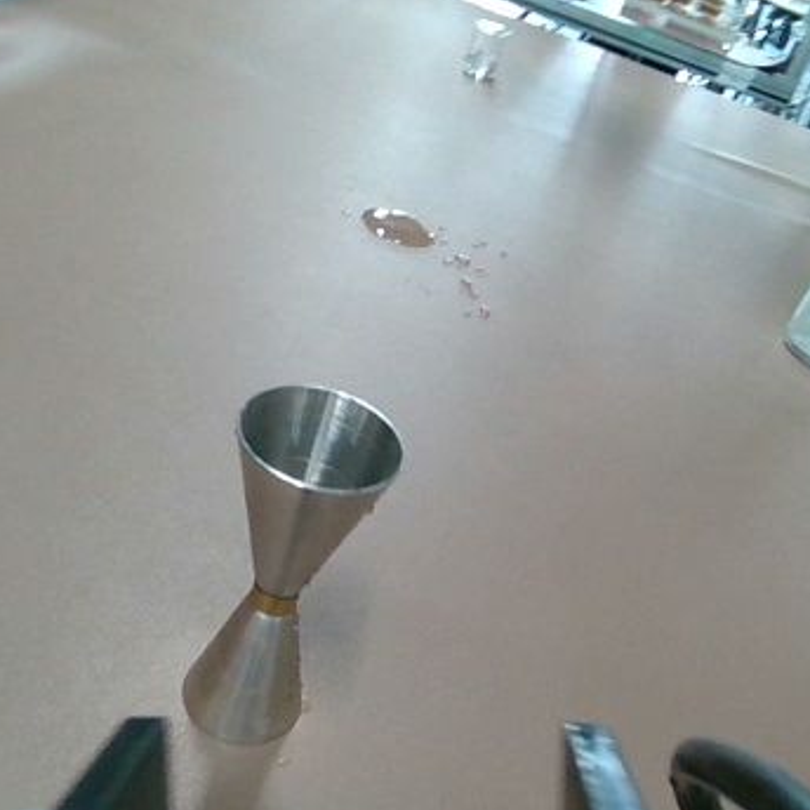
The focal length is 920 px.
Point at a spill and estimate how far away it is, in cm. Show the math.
Position in the image: (384, 222)
Endpoints: (362, 216), (435, 237)
Size in the image = sqrt((435 - 362)^2 + (237 - 216)^2) = 76 px
Actual size: about 5.9 cm
Distance from the camera = focal length * actual size / size in the image = 920 * 5.9 / 76 = 71.4 cm
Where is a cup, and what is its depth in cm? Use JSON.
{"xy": [479, 67], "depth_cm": 122.5}
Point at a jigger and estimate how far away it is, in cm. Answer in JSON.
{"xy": [323, 455], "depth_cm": 27.1}
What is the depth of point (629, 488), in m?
0.510
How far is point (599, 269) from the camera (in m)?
0.772
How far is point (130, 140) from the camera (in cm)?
68.0
